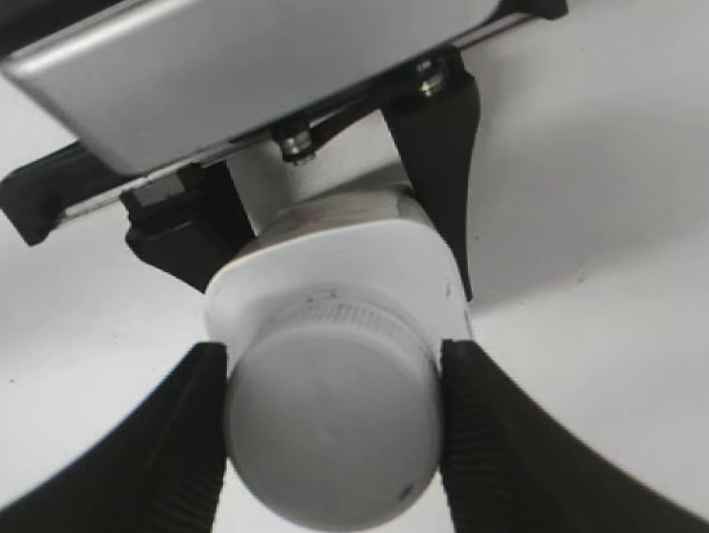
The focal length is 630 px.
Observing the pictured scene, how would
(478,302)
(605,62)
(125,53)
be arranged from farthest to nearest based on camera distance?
(478,302) > (605,62) > (125,53)

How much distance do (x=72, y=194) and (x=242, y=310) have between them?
74 mm

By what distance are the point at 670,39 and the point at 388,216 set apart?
128mm

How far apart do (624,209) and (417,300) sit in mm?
116

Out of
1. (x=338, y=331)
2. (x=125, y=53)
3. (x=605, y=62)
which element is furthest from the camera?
(x=605, y=62)

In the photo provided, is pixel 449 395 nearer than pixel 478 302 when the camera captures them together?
Yes

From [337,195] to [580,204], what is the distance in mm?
83

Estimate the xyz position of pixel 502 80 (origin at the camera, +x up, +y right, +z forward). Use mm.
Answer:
(62, 49, 211)

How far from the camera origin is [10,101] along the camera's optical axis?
0.747 feet

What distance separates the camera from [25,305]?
24.4cm

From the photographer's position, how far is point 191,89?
8.6 centimetres

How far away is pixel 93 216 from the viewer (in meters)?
0.234

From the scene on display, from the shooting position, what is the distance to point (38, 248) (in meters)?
0.239

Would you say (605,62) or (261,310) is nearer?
(261,310)

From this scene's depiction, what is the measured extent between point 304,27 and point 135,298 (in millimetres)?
179

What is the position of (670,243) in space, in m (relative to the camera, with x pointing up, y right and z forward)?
(0.008, 0.107, 0.217)

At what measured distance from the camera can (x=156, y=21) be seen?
0.261 ft

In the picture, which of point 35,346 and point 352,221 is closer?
point 352,221

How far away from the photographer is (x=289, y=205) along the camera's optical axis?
222 mm

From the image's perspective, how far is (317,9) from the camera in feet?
0.272

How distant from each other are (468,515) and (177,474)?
0.153 ft

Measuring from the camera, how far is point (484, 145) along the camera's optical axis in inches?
8.50

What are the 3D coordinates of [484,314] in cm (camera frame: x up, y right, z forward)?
(-1.7, 4.6, 22.8)
